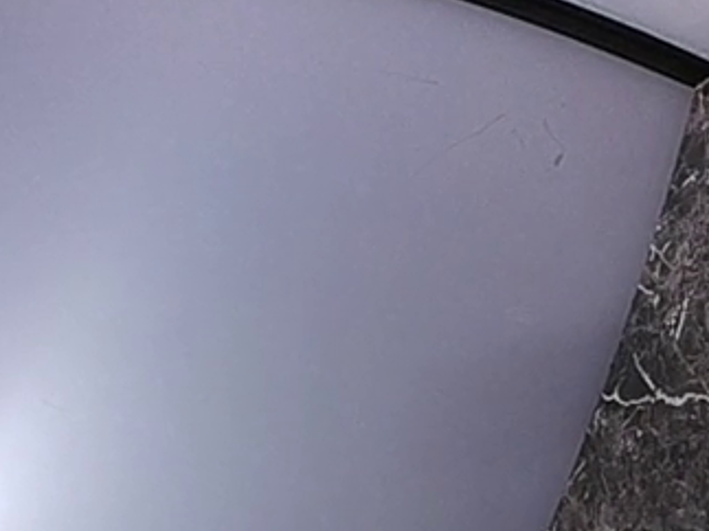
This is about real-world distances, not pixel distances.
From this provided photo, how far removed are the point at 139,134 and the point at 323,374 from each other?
1.087 feet

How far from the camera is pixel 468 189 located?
0.794 meters

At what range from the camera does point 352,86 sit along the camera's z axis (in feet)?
2.599

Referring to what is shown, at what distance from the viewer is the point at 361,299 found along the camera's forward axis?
800mm

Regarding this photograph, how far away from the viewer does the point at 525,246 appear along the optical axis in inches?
31.25

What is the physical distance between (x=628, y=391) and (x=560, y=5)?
40.9 cm

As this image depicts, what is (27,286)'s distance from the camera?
807mm

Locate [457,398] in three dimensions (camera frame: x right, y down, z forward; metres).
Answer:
(0.112, 0.143, 0.802)

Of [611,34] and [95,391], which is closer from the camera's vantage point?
[611,34]

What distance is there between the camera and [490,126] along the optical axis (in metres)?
0.791

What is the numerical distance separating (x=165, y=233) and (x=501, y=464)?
1.469 feet

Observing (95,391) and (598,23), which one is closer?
(598,23)

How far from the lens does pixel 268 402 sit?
2.649ft

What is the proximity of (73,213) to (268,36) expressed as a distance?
0.290 metres

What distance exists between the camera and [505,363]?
79.8cm

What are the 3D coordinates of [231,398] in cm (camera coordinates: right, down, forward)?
(-13.5, 14.4, 80.8)

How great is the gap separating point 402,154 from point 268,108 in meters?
0.151

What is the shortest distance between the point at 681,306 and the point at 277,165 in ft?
1.415

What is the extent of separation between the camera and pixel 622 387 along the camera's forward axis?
0.696 meters

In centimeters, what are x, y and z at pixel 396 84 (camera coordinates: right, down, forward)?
(4.4, -19.4, 79.1)
